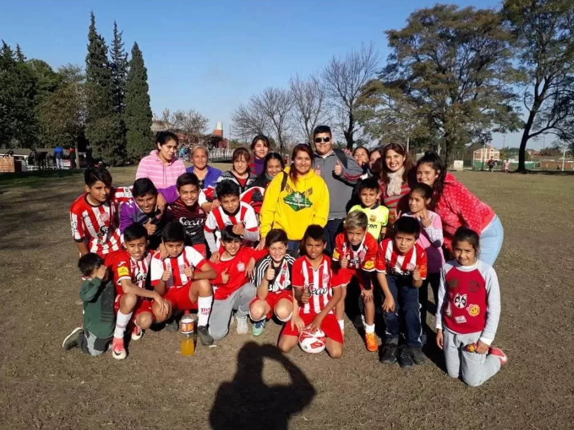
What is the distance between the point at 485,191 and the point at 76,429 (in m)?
20.5

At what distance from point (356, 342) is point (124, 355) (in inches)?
87.2

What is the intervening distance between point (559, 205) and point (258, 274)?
14474 millimetres

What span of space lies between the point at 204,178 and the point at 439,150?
38412mm

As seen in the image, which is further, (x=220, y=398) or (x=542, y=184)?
(x=542, y=184)

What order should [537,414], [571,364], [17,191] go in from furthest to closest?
[17,191], [571,364], [537,414]

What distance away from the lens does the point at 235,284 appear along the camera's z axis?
4.45m

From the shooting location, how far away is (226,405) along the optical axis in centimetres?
307

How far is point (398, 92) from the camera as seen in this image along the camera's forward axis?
37159 mm

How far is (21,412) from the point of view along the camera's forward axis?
9.56 ft

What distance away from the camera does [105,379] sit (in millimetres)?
3379

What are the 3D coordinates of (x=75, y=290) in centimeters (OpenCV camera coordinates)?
(-283, 101, 552)

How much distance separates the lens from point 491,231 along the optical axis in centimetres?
403

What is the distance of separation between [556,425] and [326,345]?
1.83 meters

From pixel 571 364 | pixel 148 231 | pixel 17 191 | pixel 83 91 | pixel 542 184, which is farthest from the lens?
pixel 83 91

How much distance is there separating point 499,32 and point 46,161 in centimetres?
4094

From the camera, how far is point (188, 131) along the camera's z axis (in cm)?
4779

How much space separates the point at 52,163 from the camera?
38.7 meters

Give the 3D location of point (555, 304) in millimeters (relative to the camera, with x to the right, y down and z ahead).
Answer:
(3323, 1107, 5142)

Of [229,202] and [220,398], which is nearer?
[220,398]

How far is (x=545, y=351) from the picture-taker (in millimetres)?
3924

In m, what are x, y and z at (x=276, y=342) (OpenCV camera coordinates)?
(-0.10, 1.27, 4.12)

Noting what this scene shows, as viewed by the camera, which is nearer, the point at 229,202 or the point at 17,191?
the point at 229,202
